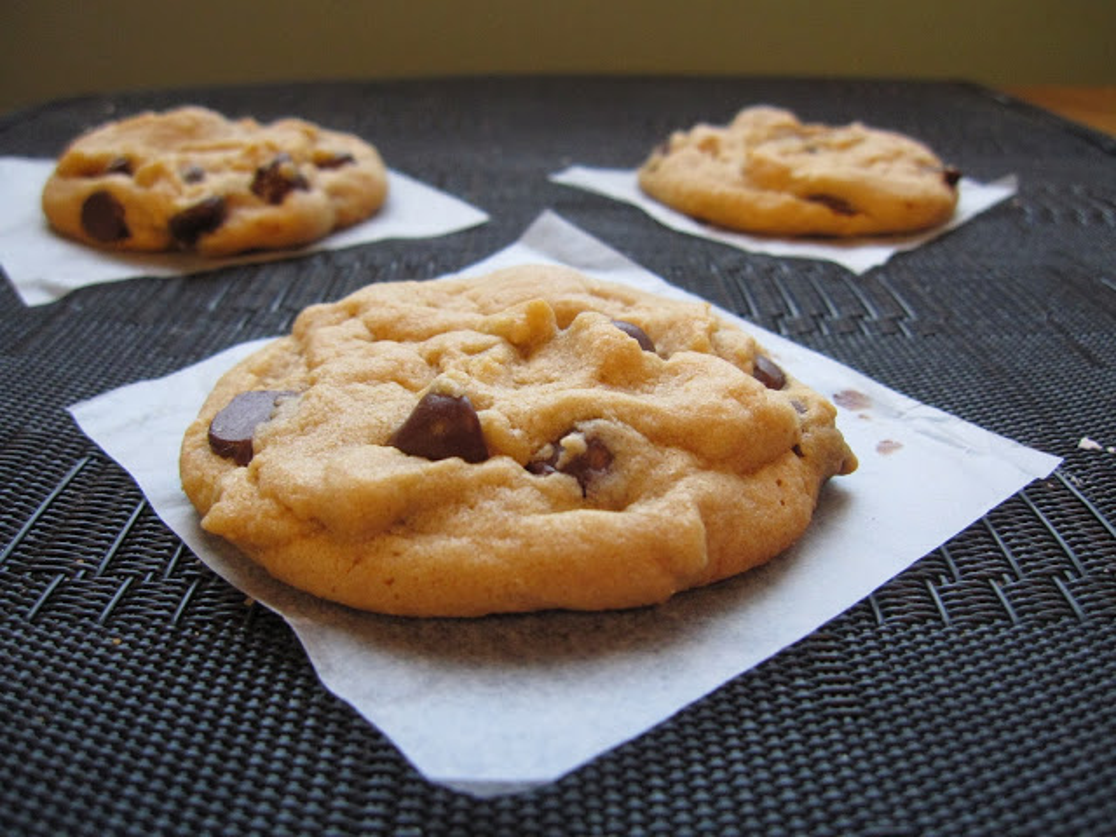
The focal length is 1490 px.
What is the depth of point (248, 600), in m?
0.177
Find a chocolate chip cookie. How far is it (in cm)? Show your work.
Pixel: (510, 449)
Edges: (185, 454), (844, 443)
Span in pixels = √((844 − 185)² + (454 − 443)²) = 659 px
Real span ≈ 8.1 cm
Distance = focal length × real span ÷ span in pixels = 1490 × 8.1 ÷ 659 = 18.3 cm
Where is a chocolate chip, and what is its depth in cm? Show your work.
Pixel: (442, 429)
Edges: (400, 428), (483, 433)
Span in pixels = √((483 − 400)² + (433 − 428)²) = 83 px
Real span ≈ 1.0 cm
Distance = focal length × real span ÷ span in pixels = 1490 × 1.0 ÷ 83 = 18.0 cm
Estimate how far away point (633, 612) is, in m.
0.173
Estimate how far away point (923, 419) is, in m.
0.213
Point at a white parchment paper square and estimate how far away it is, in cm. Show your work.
Pixel: (595, 660)
Edges: (197, 555), (1055, 464)
Span in pixels = √((1055 − 197)² + (555 − 464)²) = 863 px
Real span ≈ 9.9 cm
Distance = focal length × real span ÷ span in pixels = 1490 × 9.9 ÷ 863 = 17.1 cm
